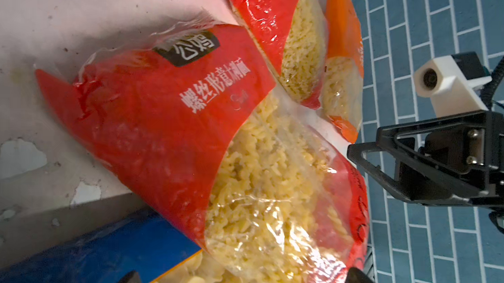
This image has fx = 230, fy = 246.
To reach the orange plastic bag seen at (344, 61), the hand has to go right.
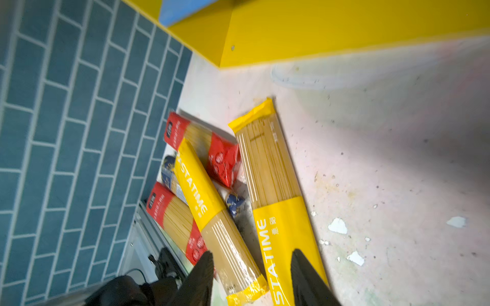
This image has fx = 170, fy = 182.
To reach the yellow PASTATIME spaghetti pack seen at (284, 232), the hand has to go right.
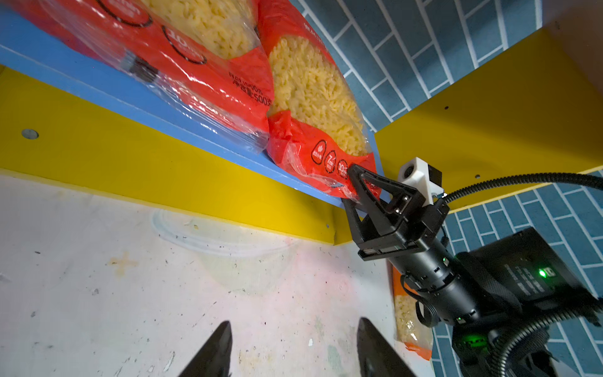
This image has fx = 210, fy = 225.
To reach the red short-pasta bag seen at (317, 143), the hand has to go right.
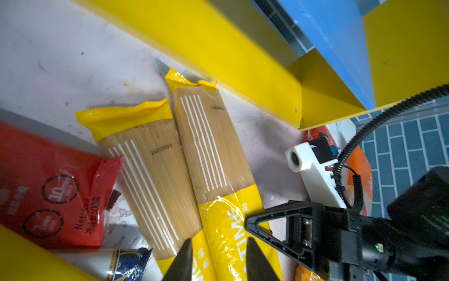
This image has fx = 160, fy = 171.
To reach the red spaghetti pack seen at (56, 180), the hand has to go left.
